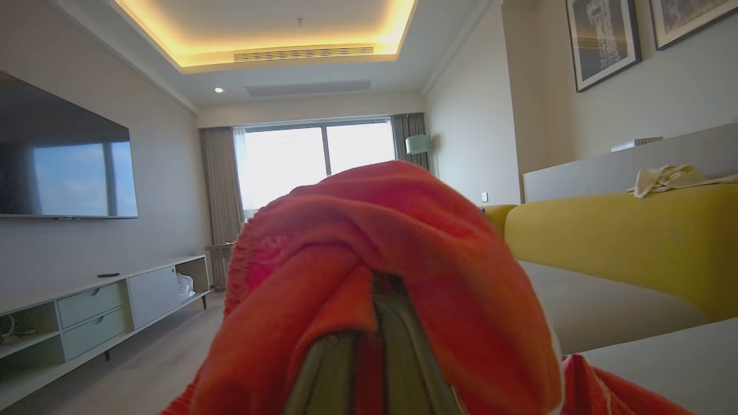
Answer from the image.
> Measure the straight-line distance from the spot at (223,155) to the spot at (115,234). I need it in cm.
It's about 166.3 cm.
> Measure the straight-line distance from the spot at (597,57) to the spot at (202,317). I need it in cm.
It's about 317.9 cm.
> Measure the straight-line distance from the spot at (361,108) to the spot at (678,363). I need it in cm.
It's about 354.4 cm.
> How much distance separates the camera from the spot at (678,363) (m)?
Roughly 0.484 m from the viewpoint.
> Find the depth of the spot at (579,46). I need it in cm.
The camera is 167.6 cm from the spot at (579,46).
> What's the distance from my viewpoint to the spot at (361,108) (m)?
3.617 m.
